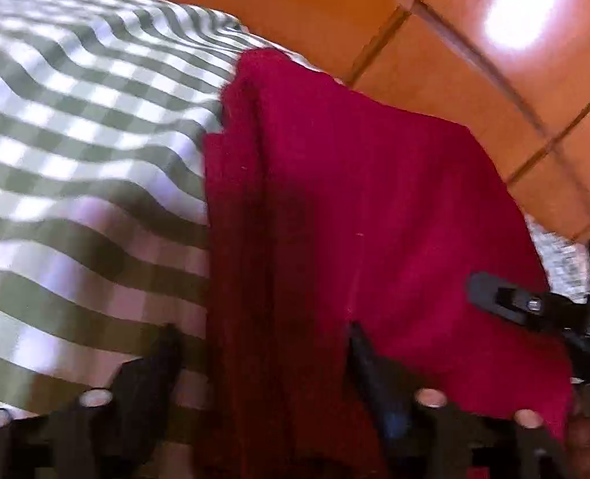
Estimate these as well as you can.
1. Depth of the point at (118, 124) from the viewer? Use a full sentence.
In camera coordinates, the point at (118, 124) has a depth of 17 centimetres.
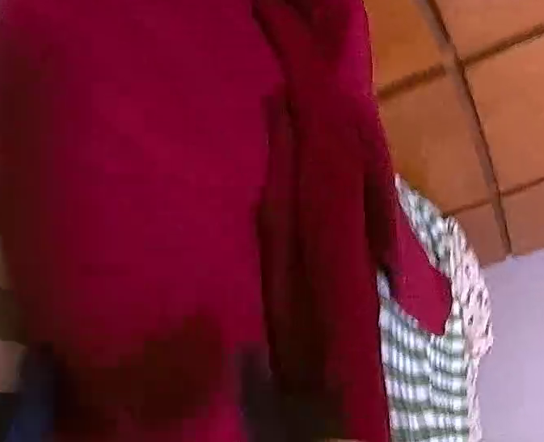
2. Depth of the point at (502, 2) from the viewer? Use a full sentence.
In camera coordinates, the point at (502, 2) has a depth of 45 centimetres.
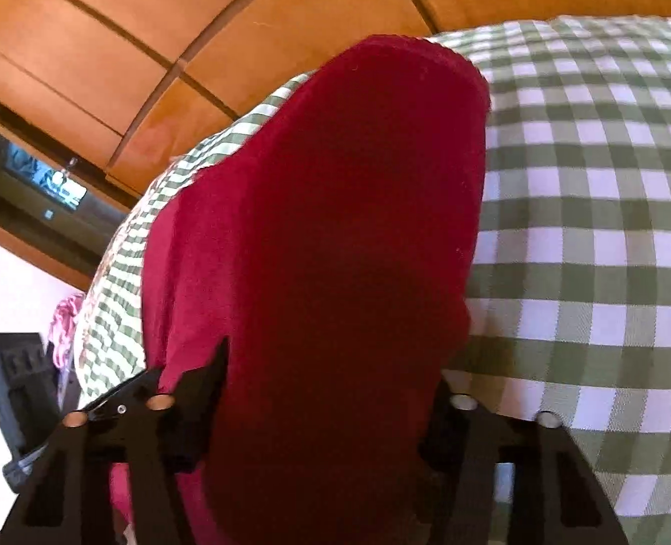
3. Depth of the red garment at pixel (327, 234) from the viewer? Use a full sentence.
In camera coordinates, the red garment at pixel (327, 234) has a depth of 9 centimetres.
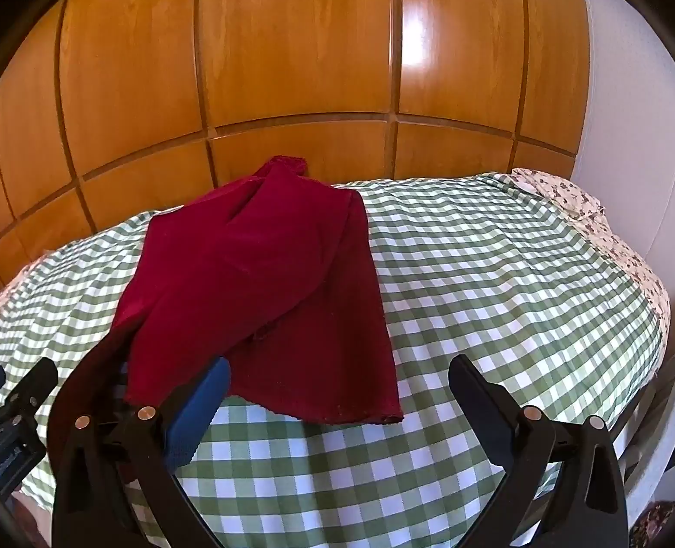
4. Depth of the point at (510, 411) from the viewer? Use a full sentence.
In camera coordinates, the point at (510, 411) has a depth of 6 centimetres.
